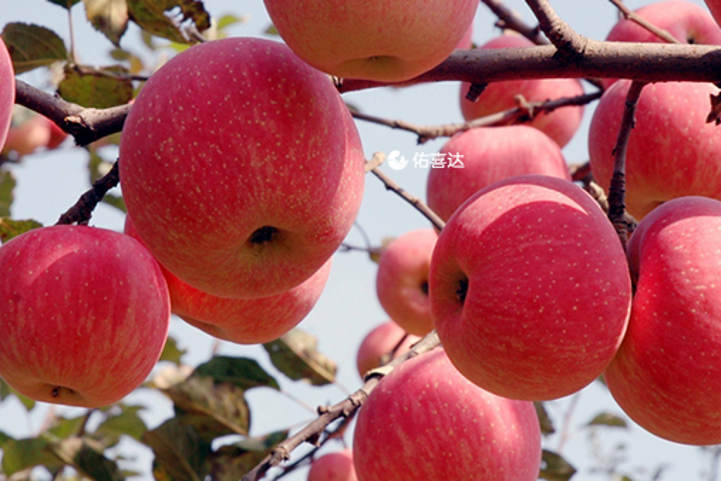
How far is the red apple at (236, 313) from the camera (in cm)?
133.8
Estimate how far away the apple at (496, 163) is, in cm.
151.0
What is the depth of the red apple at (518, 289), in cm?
123.4
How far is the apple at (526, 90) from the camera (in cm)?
179.1
